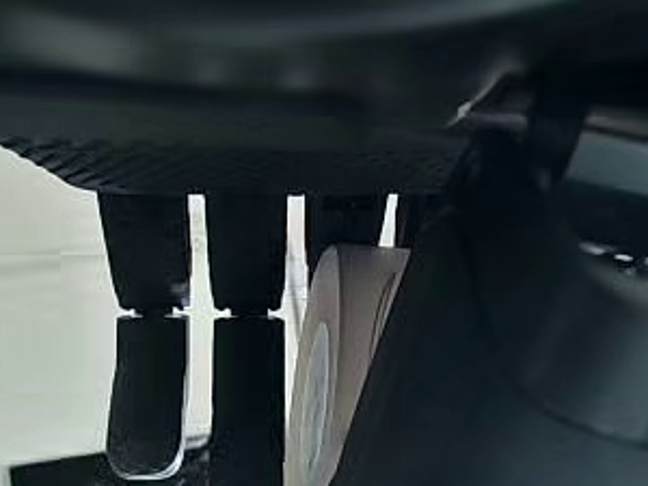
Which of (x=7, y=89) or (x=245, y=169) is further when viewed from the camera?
(x=245, y=169)

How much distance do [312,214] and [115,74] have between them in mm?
85

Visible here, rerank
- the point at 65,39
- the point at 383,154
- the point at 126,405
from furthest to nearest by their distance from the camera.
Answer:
the point at 126,405 → the point at 383,154 → the point at 65,39

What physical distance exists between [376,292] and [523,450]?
0.047m

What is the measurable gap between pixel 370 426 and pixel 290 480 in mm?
61

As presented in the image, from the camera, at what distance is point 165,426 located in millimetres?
142

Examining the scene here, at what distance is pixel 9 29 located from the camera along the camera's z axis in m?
0.053

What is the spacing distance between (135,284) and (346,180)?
7.1 centimetres

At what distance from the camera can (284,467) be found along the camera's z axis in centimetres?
13.6

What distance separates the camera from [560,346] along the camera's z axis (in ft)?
0.192

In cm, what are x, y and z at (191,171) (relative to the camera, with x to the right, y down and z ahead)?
(-1.8, -0.9, 9.0)

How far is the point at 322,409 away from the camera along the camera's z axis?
0.350 feet

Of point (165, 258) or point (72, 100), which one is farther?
point (165, 258)

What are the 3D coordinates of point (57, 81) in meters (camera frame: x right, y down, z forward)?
(-0.022, -0.013, 0.056)

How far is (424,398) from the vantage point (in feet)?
0.223

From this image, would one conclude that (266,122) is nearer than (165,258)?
Yes

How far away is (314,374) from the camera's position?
4.70 inches

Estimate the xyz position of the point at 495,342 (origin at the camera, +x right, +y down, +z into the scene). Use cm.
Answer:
(1.6, 1.0, 6.2)

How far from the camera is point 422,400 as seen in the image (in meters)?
0.068

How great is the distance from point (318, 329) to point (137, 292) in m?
0.049

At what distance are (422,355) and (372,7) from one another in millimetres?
35

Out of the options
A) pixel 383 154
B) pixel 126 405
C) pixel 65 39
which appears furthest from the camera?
pixel 126 405

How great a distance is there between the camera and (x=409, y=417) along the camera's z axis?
69mm
